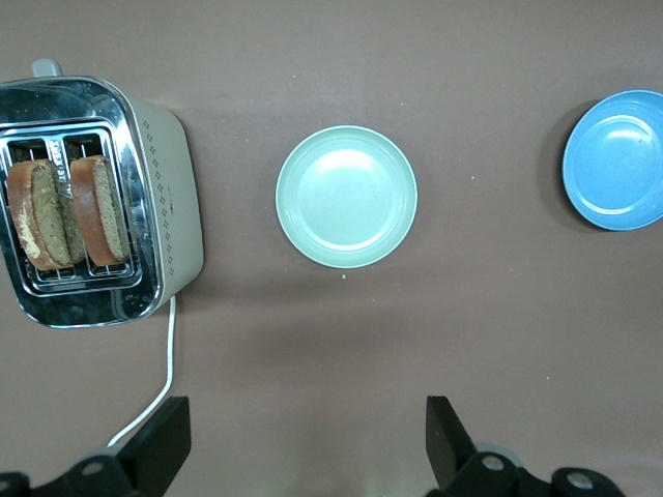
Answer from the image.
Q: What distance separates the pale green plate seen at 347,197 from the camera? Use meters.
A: 0.580 m
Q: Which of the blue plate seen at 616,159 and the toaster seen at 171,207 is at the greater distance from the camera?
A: the blue plate
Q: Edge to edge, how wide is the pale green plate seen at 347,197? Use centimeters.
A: 20.0 cm
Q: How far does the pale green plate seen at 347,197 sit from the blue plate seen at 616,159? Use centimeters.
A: 40.1 cm
